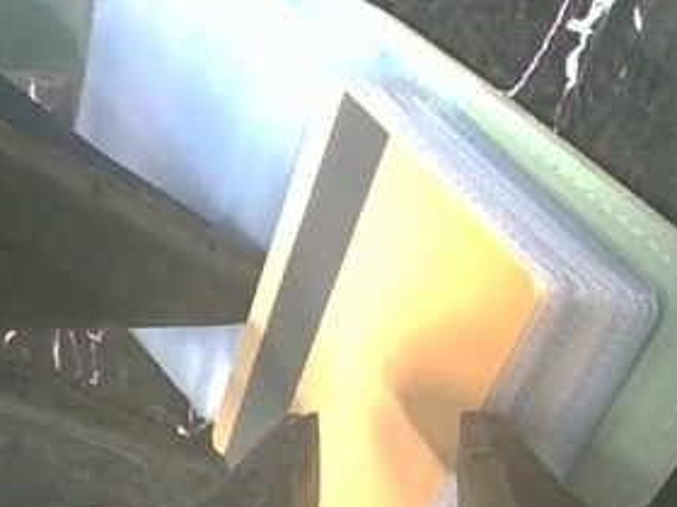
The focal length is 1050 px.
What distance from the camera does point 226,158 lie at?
200 mm

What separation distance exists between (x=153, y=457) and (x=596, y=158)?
0.260 feet

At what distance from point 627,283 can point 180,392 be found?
14.0 centimetres

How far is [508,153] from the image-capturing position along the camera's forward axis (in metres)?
0.153

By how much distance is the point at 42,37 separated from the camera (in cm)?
23.7

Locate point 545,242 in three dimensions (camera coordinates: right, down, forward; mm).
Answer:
(28, -1, 139)

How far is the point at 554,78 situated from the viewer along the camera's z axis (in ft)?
0.494

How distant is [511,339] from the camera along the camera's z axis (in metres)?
0.141

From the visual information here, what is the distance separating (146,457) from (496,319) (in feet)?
0.189

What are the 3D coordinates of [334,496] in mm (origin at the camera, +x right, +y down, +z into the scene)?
(0, 42, 179)

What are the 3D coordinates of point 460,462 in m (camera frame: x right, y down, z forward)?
(0.016, 0.027, 0.133)

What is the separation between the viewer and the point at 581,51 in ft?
0.481

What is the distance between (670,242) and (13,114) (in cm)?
11.7

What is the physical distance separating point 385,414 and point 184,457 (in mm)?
32

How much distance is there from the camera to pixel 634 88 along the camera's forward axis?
0.141m

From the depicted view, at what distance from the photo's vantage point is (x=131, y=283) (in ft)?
0.662

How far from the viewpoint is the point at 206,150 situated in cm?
20.4
